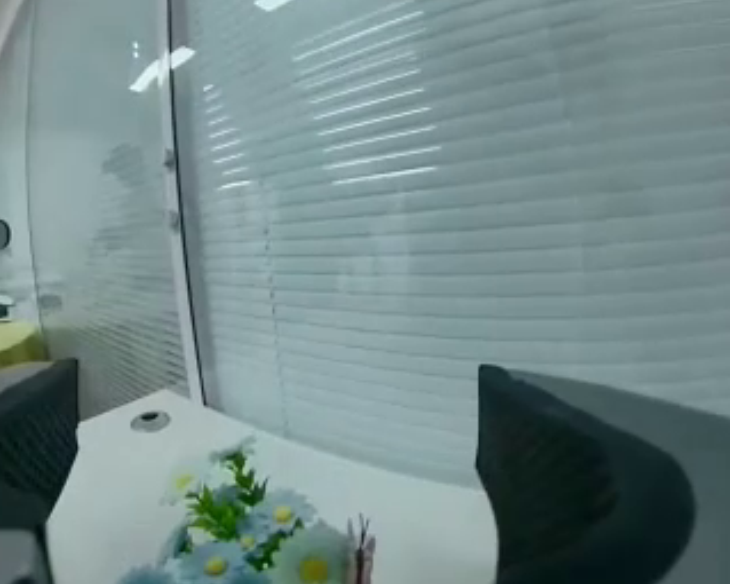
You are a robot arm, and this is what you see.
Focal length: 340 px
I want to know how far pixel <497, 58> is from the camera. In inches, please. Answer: 10.5 in.
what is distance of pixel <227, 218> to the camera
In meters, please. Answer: 0.452 m.
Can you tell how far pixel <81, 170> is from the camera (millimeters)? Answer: 630 mm.
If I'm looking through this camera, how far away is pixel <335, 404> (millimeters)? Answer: 448 mm.
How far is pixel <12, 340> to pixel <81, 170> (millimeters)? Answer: 825 mm.
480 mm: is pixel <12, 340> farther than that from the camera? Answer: Yes.
